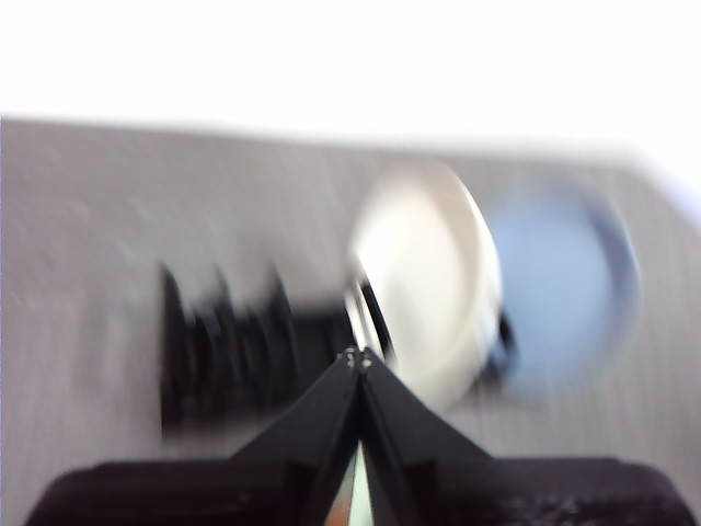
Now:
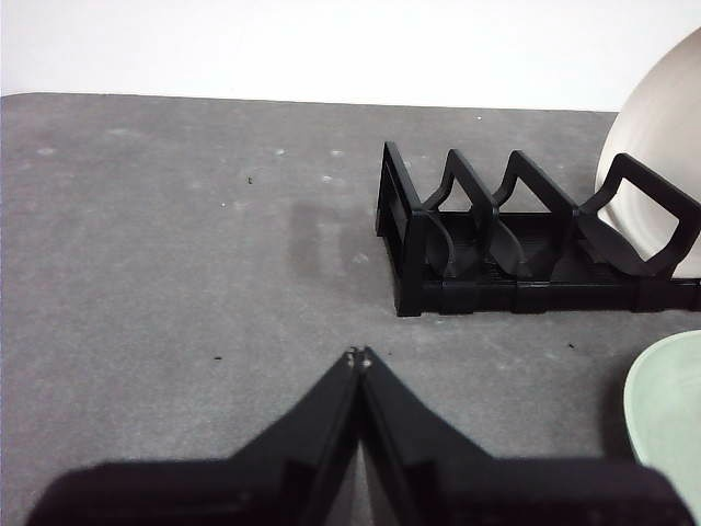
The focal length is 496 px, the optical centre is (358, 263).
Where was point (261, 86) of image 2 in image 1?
[70, 109]
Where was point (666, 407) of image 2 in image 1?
hidden
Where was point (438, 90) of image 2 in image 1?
[258, 120]
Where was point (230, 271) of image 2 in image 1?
[17, 390]
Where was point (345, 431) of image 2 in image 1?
on the gripper
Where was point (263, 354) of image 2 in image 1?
[40, 485]
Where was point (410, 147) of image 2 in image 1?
[218, 201]
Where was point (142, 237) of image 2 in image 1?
out of view
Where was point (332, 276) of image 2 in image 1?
[112, 388]
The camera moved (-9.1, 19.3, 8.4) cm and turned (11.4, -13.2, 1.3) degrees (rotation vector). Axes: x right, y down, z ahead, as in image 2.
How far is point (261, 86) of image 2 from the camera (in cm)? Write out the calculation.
In image 1: (70, 109)
Lens distortion: small
With the camera's turn undone = (70, 109) rotated by (-11.4, 13.2, -1.3) degrees = (213, 226)
Disparity in y = 226 - 86 = 140 px
Pixels from centre = 226 - 263 = -37 px
Depth = (focal length × move down - pixels from centre × move ahead) / disparity = (496 × 19.3 - (-37) × 8.4) / 140 = (9572.8 - (-310.8)) / 140 = 9883.6 / 140 = 70.6 cm
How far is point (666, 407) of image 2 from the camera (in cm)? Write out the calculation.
In image 1: hidden, so can't triangulate
Estimated depth ≈ 26.9 cm
